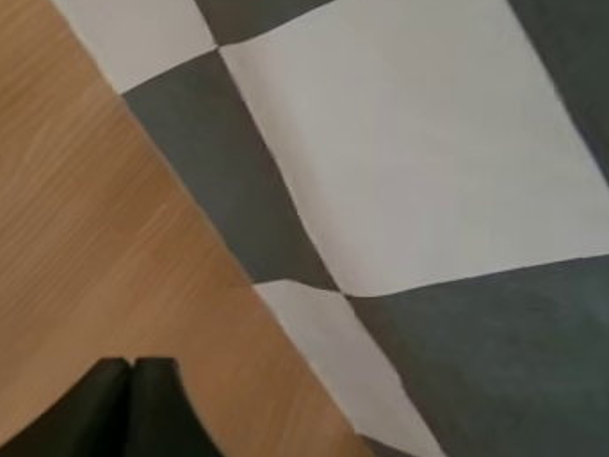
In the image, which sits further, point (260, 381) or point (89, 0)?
point (260, 381)

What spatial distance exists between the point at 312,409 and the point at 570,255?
23.3 centimetres

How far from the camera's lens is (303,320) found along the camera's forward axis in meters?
0.46

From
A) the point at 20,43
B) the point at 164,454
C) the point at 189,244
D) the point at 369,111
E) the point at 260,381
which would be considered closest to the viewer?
the point at 164,454

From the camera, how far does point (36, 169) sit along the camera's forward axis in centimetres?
34.1

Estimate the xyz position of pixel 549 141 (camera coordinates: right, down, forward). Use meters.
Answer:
(0.097, -0.035, 0.289)

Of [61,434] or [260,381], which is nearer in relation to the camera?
[61,434]

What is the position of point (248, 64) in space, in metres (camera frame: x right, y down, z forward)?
(-0.028, -0.081, 0.337)

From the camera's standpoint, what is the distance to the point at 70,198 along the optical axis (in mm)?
355

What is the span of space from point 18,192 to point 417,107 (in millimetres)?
196

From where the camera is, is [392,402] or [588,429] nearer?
[588,429]

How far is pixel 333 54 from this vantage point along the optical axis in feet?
0.99

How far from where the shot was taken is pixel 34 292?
0.33 meters

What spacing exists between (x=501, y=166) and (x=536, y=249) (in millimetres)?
50

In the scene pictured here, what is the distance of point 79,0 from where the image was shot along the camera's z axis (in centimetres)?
36.4

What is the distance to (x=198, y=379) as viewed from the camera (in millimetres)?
413

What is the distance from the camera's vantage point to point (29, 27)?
35.0 cm

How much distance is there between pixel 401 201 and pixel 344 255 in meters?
0.06

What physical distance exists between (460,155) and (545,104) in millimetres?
45

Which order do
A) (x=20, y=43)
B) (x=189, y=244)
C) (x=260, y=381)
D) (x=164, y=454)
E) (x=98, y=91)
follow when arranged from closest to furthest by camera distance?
(x=164, y=454)
(x=20, y=43)
(x=98, y=91)
(x=189, y=244)
(x=260, y=381)

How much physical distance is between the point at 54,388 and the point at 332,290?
0.17 m

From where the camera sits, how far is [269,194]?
394 mm

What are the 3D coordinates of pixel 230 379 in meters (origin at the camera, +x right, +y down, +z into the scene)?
(-0.047, 0.094, 0.435)
